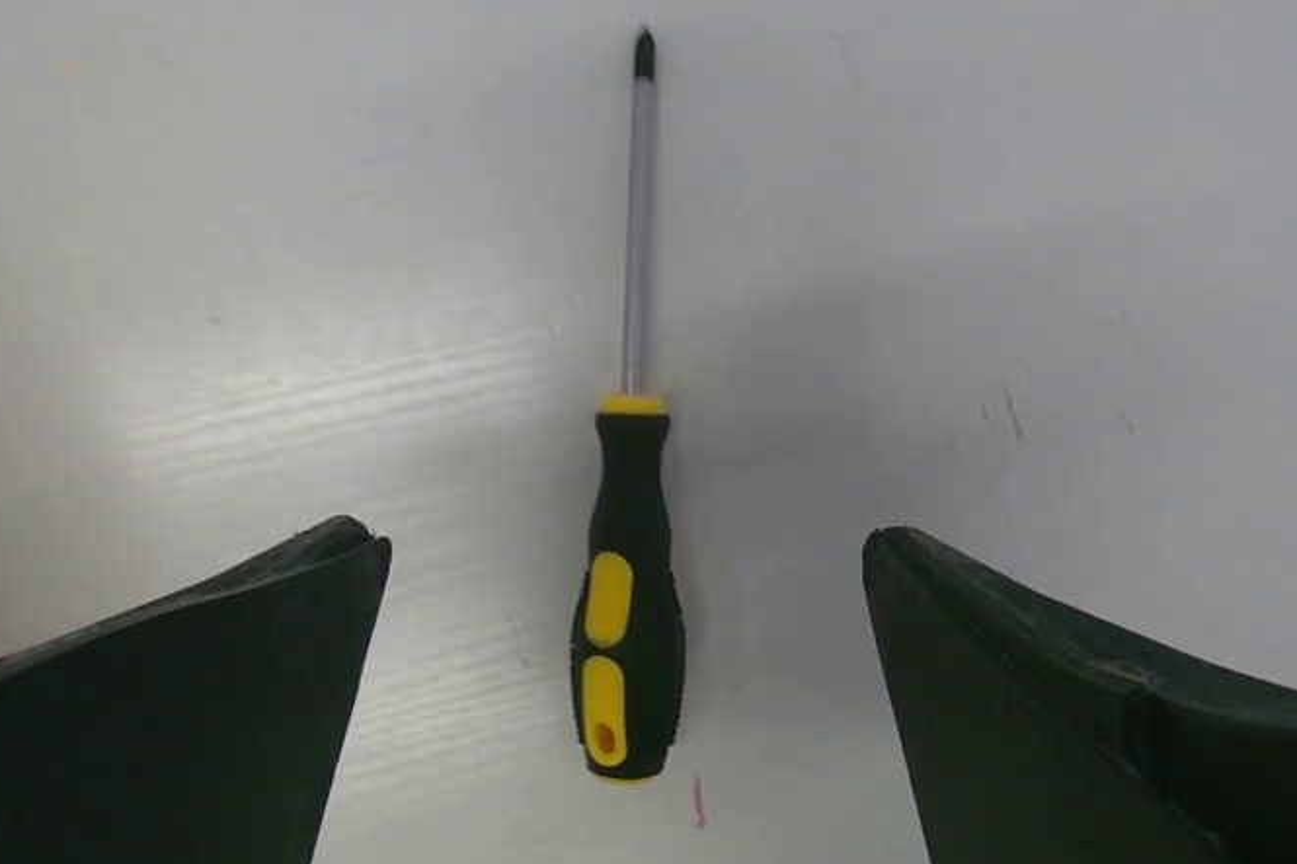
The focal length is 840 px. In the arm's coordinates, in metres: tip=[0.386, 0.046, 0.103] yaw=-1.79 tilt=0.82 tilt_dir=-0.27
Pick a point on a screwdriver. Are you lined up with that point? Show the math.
Screwdriver: pixel (630, 408)
Spot straight below the gripper: (610, 487)
Offset right in the picture ≈ 0.005 m
Offset up in the picture ≈ 0.021 m
Picture right, in the arm's axes = (cos(yaw), sin(yaw)) = (cos(-1.79), sin(-1.79)) = (-0.217, -0.976)
Picture up, in the arm's axes = (-sin(yaw), cos(yaw)) = (0.976, -0.217)
Move = offset right × picture right + offset up × picture up = 0.005 × (-0.217, -0.976) + 0.021 × (0.976, -0.217) = (0.019, -0.009) m
Target = tip + move = (0.386, 0.046) + (0.019, -0.009) = (0.405, 0.037) m
Length of the move = √(0.019² + (-0.009)²) = 0.021 m
Lined up (within 0.02 m)? 0.021 ≥ 0.02, so no
